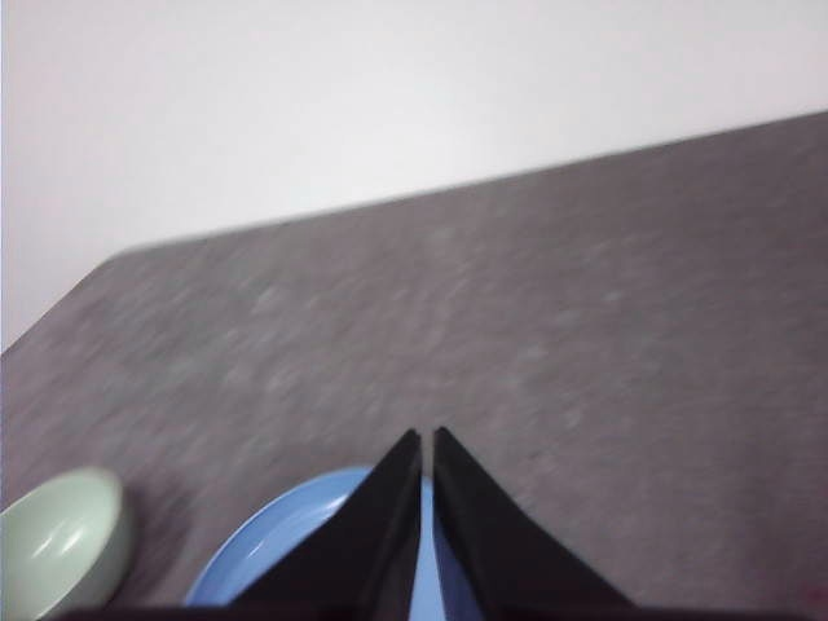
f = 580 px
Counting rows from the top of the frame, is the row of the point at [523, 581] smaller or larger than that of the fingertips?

larger

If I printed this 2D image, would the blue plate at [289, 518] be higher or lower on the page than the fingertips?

lower

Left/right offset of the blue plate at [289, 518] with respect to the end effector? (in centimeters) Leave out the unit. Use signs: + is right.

-9.5

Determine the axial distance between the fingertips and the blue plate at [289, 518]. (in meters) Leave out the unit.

0.226

